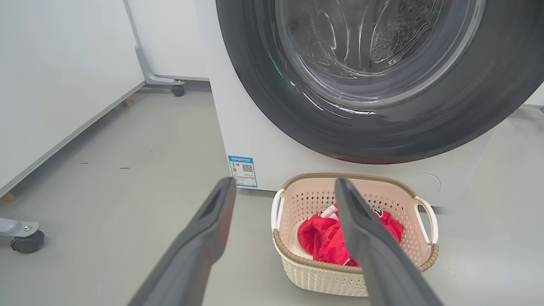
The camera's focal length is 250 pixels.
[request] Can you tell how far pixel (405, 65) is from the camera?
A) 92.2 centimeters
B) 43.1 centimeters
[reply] B
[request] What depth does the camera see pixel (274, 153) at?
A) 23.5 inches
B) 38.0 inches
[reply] A
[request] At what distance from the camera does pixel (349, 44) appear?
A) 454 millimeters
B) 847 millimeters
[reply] A
